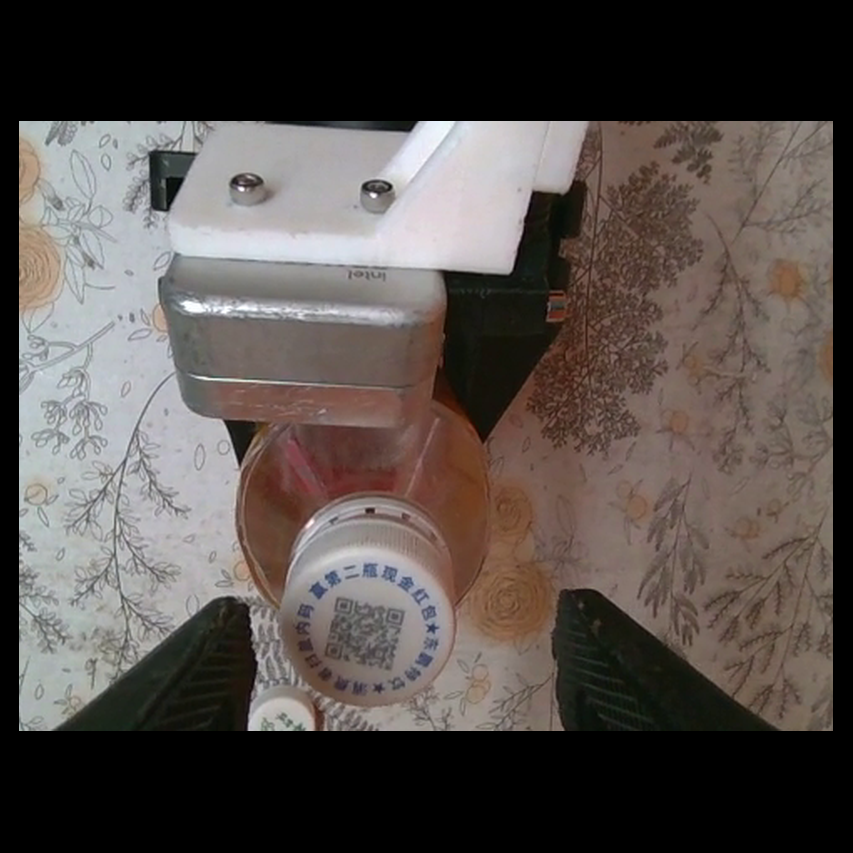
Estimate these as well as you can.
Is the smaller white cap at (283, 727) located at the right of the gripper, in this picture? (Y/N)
N.
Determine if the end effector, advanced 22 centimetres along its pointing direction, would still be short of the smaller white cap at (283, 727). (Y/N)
N.
